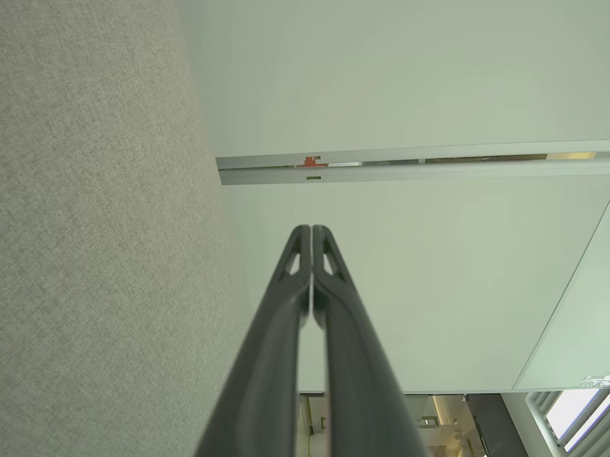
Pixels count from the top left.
Which has the larger distance to the camera, the point at x=229, y=270 or the point at x=260, y=33? Of the point at x=229, y=270 and the point at x=260, y=33, the camera is farther from the point at x=260, y=33.
Say how far the point at x=260, y=33 is from the point at x=488, y=167. (Unit: cm) Measured point to point, the point at x=260, y=33 and the point at x=488, y=167 are 58.0cm apart.
Which one's nearer, the point at x=541, y=180 or the point at x=291, y=40? In the depth comparison of the point at x=541, y=180 and the point at x=291, y=40, the closer one is the point at x=291, y=40.
i need the depth for the point at x=488, y=167
(Unit: cm) The point at x=488, y=167 sits 70.8cm from the camera.
